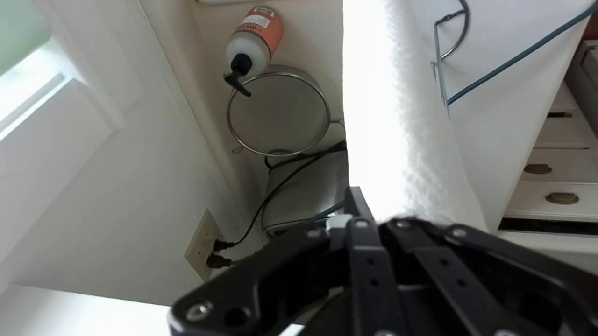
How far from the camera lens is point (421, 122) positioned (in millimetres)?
154

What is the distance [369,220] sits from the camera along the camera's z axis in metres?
0.131

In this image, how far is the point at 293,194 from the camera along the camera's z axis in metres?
0.701

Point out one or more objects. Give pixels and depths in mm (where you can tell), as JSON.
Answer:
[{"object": "orange soap bottle", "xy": [255, 39], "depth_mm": 483}, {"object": "cable", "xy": [514, 61]}, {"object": "round strainer", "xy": [278, 114], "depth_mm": 689}]

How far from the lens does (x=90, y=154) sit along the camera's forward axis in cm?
42.7

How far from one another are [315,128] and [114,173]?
0.368 metres

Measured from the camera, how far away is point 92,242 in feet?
1.448

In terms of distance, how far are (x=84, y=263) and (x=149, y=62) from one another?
299 mm

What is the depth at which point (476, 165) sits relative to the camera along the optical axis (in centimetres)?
71.4

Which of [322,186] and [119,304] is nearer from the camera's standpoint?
[119,304]

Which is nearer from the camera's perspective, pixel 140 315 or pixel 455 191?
pixel 455 191

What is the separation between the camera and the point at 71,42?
38.7 cm

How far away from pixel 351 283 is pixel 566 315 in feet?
0.197

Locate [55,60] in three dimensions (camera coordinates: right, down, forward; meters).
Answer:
(-0.274, -0.123, 0.383)

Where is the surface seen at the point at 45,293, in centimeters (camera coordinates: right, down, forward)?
(-24.7, 11.9, 33.0)

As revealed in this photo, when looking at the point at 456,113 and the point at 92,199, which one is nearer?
the point at 92,199

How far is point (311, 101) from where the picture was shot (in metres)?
0.645

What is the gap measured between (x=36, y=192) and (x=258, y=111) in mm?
402
